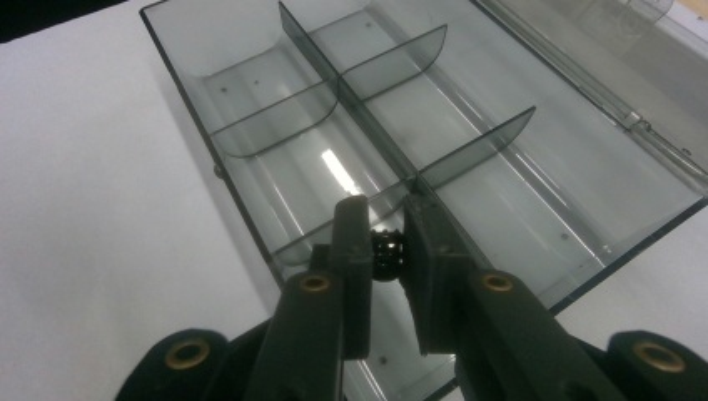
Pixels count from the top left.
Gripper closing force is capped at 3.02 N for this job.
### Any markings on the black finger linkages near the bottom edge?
They have round brass-coloured rings on them.

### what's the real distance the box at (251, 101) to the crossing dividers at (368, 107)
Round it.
0.06 m

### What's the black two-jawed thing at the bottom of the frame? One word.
Gripper

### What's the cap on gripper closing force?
3.02 N

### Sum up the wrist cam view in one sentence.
A black gripper is holding a small shiny dark object over an open, clear plastic compartment box on a white surface.

